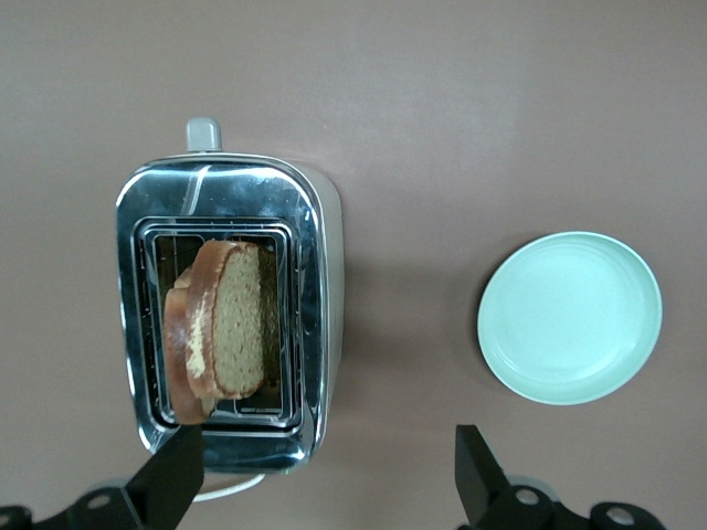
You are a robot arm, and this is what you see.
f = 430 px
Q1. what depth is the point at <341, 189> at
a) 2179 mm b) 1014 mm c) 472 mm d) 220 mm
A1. c

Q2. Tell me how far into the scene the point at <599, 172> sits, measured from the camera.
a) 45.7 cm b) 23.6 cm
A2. a

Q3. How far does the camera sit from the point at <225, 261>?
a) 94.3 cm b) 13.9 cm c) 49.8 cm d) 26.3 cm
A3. d

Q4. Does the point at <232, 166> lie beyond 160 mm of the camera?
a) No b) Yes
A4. b

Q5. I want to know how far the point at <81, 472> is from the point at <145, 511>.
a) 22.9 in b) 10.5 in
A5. a

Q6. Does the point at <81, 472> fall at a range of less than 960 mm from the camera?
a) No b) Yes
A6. b

